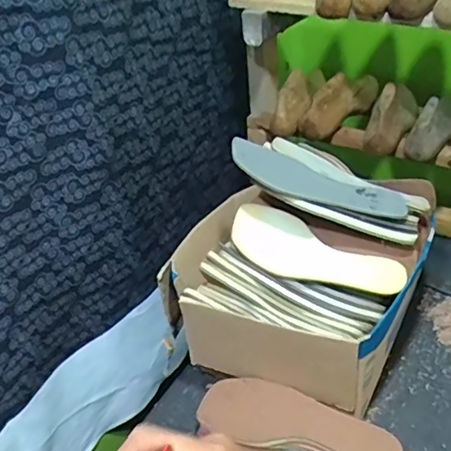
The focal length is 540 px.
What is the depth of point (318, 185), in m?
0.731
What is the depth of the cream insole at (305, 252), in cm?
74.2
